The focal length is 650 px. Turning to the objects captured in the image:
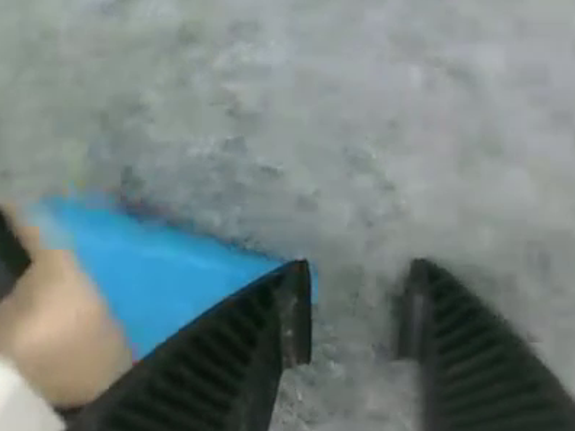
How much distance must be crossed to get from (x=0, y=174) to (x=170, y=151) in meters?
0.031

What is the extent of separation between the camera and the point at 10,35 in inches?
4.26

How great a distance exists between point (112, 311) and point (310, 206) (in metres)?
0.043

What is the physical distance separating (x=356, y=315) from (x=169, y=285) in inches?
1.40

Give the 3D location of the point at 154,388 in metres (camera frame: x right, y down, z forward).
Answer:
(-0.018, 0.024, 0.095)

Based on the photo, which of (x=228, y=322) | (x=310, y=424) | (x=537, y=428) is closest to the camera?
(x=537, y=428)

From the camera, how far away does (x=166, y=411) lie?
91mm

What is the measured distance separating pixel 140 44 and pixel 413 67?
0.143ft

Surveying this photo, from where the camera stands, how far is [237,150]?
0.114 meters

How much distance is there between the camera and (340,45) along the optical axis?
0.102 m

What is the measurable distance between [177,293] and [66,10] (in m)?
0.052

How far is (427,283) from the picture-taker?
0.113 metres

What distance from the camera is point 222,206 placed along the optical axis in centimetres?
12.0

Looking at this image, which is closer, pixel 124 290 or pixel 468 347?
pixel 468 347

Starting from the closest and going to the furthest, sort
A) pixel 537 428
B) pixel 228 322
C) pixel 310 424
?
pixel 537 428 < pixel 228 322 < pixel 310 424

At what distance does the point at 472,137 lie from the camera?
0.106 meters

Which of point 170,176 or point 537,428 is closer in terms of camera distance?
point 537,428

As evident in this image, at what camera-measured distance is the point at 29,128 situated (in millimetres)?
116

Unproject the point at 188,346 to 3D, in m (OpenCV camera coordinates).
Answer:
(-0.015, 0.019, 0.102)

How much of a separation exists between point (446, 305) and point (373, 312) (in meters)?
0.022

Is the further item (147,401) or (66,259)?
(66,259)

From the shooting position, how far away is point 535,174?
0.108m

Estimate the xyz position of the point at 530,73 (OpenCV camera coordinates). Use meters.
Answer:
(0.038, -0.022, 0.100)
